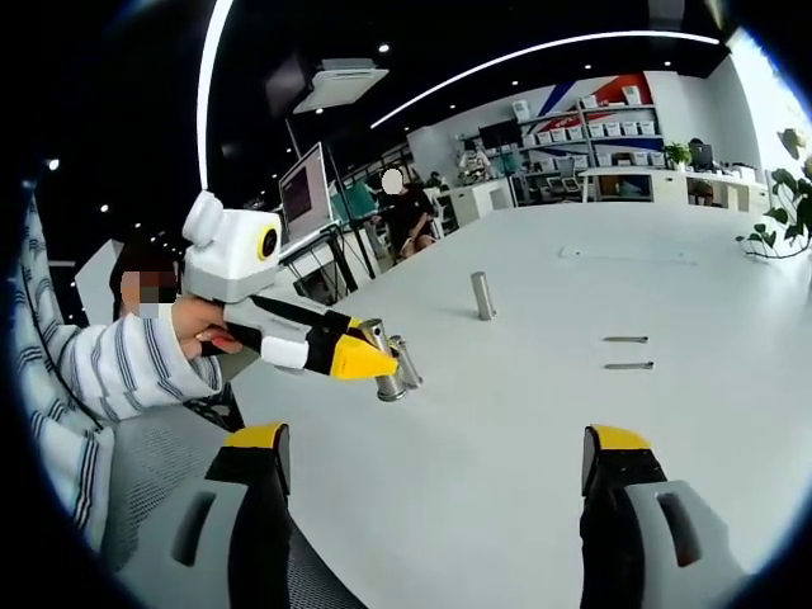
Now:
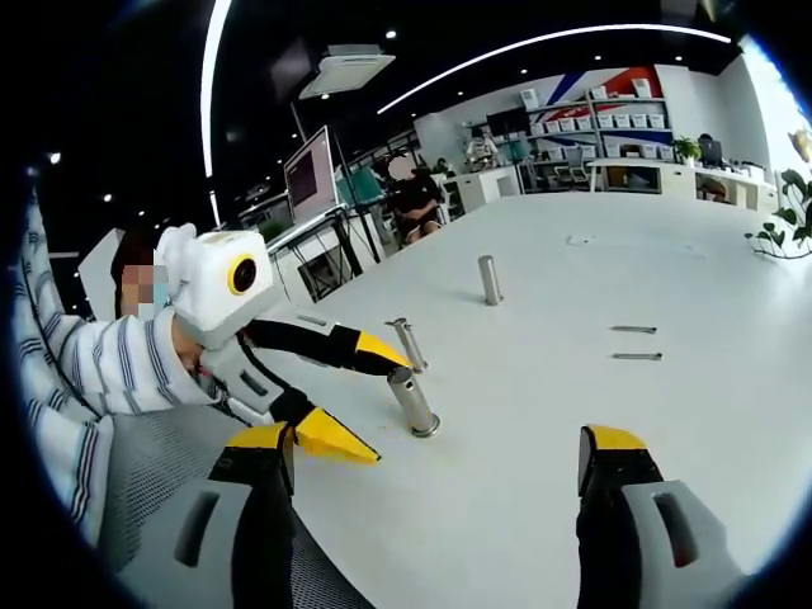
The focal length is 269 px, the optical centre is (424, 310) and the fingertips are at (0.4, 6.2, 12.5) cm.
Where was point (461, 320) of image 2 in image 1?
[454, 335]
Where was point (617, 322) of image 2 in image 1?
[608, 333]
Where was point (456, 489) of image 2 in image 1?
[452, 493]
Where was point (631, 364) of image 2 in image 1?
[623, 374]
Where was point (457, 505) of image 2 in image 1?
[453, 508]
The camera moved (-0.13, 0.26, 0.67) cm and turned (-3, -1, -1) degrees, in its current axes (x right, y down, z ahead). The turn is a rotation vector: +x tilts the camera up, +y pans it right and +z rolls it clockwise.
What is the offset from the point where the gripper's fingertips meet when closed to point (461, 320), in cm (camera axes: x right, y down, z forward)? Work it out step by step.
Match in image 1: (454, 335)
Lens distortion: small
Corrected for the turn = (454, 335) rotated by (3, 1, 1) degrees = (458, 321)
Shift in x = 458 − 461 = -3 px, too small to triangulate
Depth ≈ 34.4 cm
Right of the camera = (x − centre x) × depth / focal length = (461 − 424) × 34.4 / 269 = 4.7 cm
Down from the camera = (y − centre y) × depth / focal length = (320 − 310) × 34.4 / 269 = 1.3 cm
Offset = (right, down, depth) − fingertips = (4.7, 1.3, 34.4) − (0.4, 6.2, 12.5) = (4.3, -4.9, 21.9) cm
Would the fingertips close on that exact spot? no
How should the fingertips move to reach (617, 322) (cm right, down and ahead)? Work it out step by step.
Match in image 1: (608, 333)
Lens distortion: too large to triangulate
Depth ≈ 23.9 cm
Right of the camera ≈ 21.1 cm
Down from the camera ≈ 1.4 cm
Offset = (right, down, depth) − fingertips = (21.1, 1.4, 23.9) − (0.4, 6.2, 12.5) = (20.7, -4.8, 11.4) cm
Would the fingertips close on that exact spot? no
